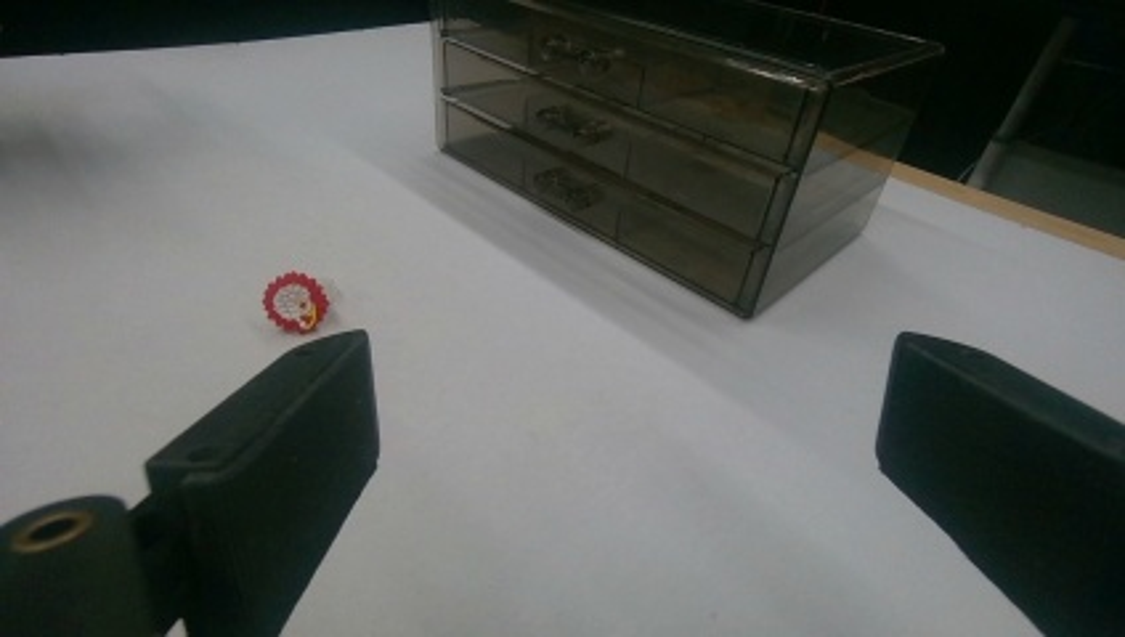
required jaw opening for the small red-rimmed trinket at 295,298	0.022 metres.
